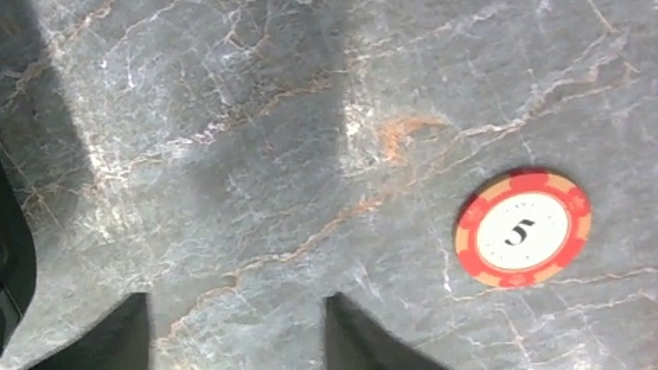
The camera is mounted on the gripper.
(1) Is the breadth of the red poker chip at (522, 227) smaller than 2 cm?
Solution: nope
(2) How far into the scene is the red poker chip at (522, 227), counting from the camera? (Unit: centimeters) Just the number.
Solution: 18.2
